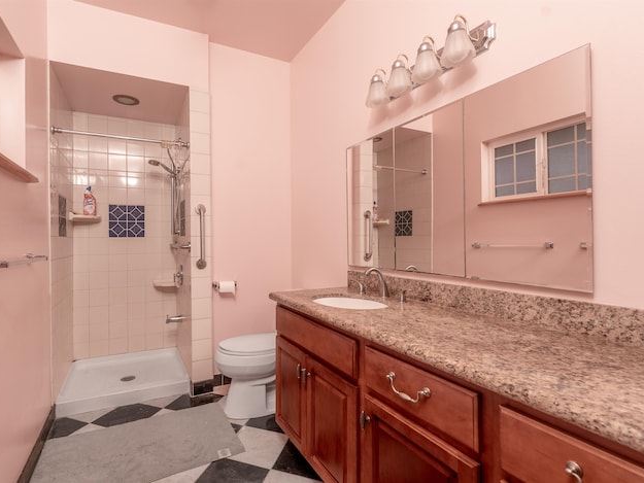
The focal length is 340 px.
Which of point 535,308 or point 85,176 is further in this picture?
point 85,176

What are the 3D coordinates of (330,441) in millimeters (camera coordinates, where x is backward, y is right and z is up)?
(-1320, 32, -777)

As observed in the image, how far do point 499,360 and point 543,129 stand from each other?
2.61 feet

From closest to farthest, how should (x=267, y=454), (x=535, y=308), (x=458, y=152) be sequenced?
(x=535, y=308), (x=458, y=152), (x=267, y=454)

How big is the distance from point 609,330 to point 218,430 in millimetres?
1924

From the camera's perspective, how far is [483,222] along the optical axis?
4.28 feet

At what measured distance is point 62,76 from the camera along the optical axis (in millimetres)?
2300

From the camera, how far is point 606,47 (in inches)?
37.6

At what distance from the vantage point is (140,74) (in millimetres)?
2291

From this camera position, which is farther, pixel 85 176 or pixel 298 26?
pixel 85 176

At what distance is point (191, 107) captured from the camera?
2.44 m

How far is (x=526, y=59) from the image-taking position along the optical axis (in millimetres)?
1154

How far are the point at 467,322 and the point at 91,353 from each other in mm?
3140

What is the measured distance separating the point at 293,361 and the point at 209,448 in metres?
0.72

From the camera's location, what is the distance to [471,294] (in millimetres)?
1310

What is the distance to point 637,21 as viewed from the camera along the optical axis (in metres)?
0.90

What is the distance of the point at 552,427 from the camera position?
2.02ft

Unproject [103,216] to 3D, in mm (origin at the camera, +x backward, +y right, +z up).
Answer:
(-3013, -1934, 219)

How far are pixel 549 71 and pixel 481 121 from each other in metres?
0.27

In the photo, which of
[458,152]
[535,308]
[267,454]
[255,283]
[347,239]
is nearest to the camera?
[535,308]

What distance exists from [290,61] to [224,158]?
1.03 metres

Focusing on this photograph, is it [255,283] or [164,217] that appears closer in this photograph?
[255,283]

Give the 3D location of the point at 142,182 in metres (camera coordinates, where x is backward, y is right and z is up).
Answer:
(-3.16, -1.66, 0.55)
